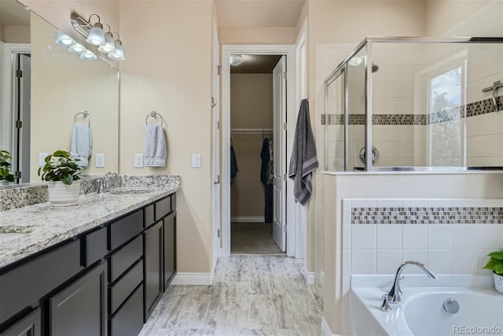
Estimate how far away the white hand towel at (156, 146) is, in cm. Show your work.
Edge pixels: (155, 124), (155, 167)
True size ≈ 38.2 cm
Size in the image = 167 - 124 = 43 px
Focal length ≈ 280 px
Distance from the camera = focal length · true size / size in the image = 280 · 38.2 / 43 = 248.7 cm
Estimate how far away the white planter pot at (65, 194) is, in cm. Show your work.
Edge pixels: (48, 192), (79, 192)
True size ≈ 17.2 cm
Size in the image = 79 - 48 = 31 px
Distance from the camera = focal length · true size / size in the image = 280 · 17.2 / 31 = 155.4 cm
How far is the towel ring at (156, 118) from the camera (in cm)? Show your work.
Edge pixels: (145, 120), (163, 120)
True size ≈ 17.0 cm
Size in the image = 163 - 145 = 18 px
Distance from the camera = focal length · true size / size in the image = 280 · 17.0 / 18 = 264.4 cm
